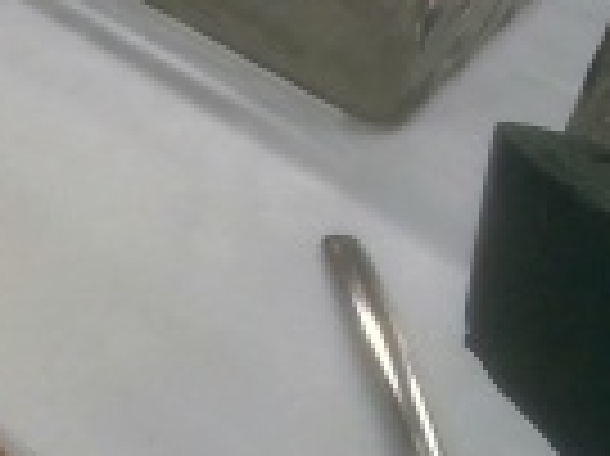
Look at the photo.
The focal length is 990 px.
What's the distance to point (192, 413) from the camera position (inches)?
8.8 inches

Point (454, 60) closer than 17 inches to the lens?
Yes

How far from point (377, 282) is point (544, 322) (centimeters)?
15.2 centimeters

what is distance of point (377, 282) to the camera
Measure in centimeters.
25.1 centimeters

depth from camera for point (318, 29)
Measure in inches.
10.6 inches

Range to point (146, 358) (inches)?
9.1 inches

